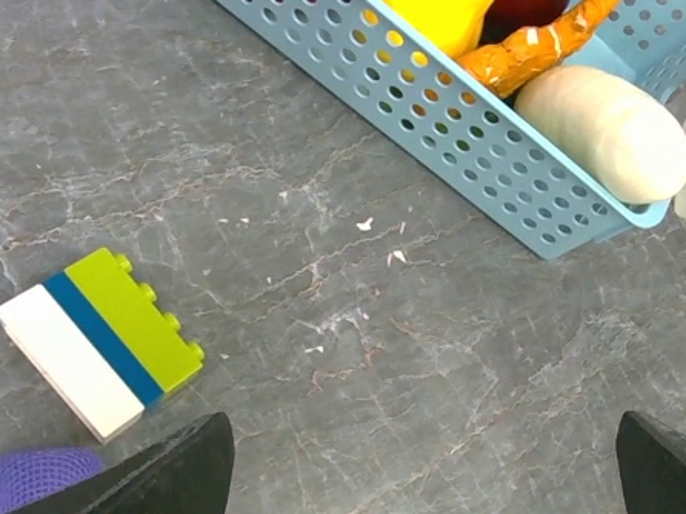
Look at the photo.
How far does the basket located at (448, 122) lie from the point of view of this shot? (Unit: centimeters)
34.5 cm
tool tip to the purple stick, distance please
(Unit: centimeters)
16.5 cm
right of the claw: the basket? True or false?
True
